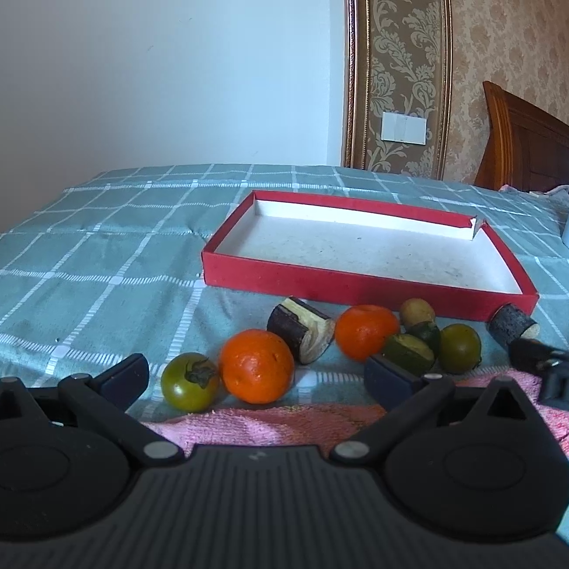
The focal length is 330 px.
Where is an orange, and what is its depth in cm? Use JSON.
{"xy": [257, 364], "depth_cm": 16.4}
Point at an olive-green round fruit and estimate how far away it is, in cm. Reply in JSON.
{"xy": [189, 378], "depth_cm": 16.1}
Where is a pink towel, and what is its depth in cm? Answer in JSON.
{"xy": [322, 425], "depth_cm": 14.8}
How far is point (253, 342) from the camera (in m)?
0.171
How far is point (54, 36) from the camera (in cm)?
60.0
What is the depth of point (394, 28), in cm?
68.3
